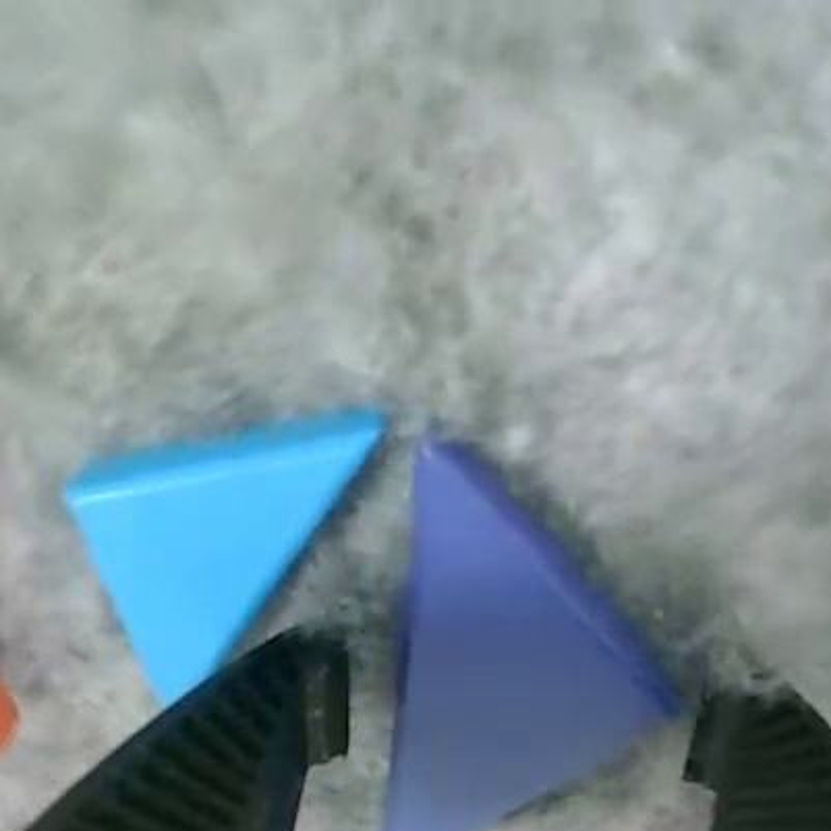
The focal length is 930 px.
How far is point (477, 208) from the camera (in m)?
0.090
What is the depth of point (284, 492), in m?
0.098
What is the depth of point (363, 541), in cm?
11.0
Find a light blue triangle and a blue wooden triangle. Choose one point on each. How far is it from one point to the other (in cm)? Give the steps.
Light blue triangle: pixel (197, 527), depth ≈ 10.1 cm
Blue wooden triangle: pixel (529, 682), depth ≈ 10.9 cm
Gap in the image plane ≈ 4.1 cm
Depth gap = 10.9 − 10.1 = 0.8 cm
Total distance = √(gap in the image plane² + depth gap²) = √(4.1² + 0.8²) = 4.2 cm
